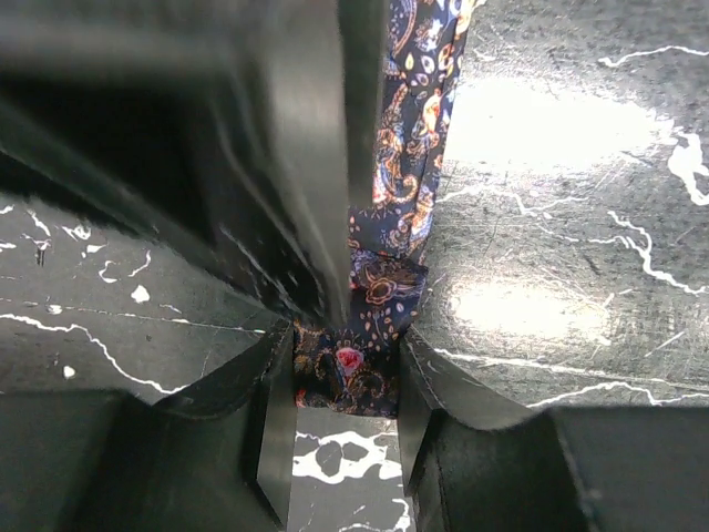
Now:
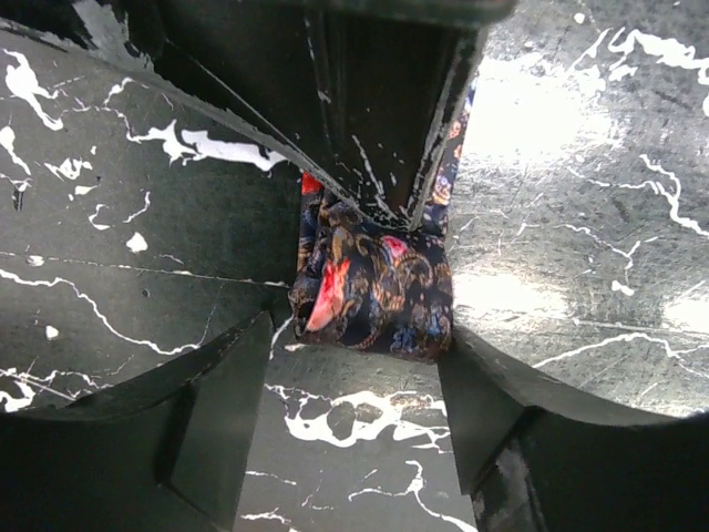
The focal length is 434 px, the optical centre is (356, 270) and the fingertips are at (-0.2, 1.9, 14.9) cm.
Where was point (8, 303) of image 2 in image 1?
[32, 346]
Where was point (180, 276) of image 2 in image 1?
[178, 324]
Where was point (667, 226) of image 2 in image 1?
[640, 279]
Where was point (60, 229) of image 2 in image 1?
[75, 283]
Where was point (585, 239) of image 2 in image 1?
[558, 292]
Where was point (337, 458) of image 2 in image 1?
[326, 494]
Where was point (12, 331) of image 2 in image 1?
[36, 371]
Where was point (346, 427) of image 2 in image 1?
[334, 464]
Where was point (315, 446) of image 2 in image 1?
[305, 481]
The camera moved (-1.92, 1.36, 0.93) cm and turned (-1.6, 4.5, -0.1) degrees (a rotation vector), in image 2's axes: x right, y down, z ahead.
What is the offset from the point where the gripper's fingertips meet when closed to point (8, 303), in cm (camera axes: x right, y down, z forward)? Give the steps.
Same point in image 1: (32, 346)
Lens distortion: small
Without the rotation = (32, 346) rotated by (1.6, -4.5, 0.1) degrees = (-23, 337)
Disparity in y = 337 - 303 = 34 px
Pixels from centre = 337 - 270 = 67 px
Depth = (focal length × move down - pixels from centre × move ahead) / disparity = (434 × 1.36 - 67 × 0.93) / 34 = (590.24 - 62.31) / 34 = 527.93 / 34 = 15.5 cm
Right of the camera ≈ -12.6 cm
Down from the camera ≈ 1.2 cm
Offset = (right, down, depth) - fingertips = (-12.6, 1.2, 15.5) - (-0.2, 1.9, 14.9) = (-12.4, -0.7, 0.6) cm
Would closing now pinch that exact spot? no
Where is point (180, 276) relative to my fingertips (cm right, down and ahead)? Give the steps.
Same point in image 1: (178, 324)
Lens distortion: small
Without the rotation = (178, 324) rotated by (1.6, -4.5, 0.1) degrees = (137, 313)
Disparity in x = 137 - 180 = -43 px
Pixels from centre = 137 - 356 = -219 px
Depth = (focal length × move right - pixels from centre × move ahead) / disparity = (434 × (-1.92) - (-219) × 0.93) / (-43) = (-833.28 - (-203.67)) / (-43) = -629.61 / (-43) = 14.6 cm
Right of the camera = (x - centre x) × depth / focal length = (180 - 356) × 14.6 / 434 = -5.9 cm
Down from the camera = (y - centre y) × depth / focal length = (276 - 270) × 14.6 / 434 = 0.2 cm
Offset = (right, down, depth) - fingertips = (-5.9, 0.2, 14.6) - (-0.2, 1.9, 14.9) = (-5.7, -1.7, -0.3) cm
Would closing now pinch that exact spot? no
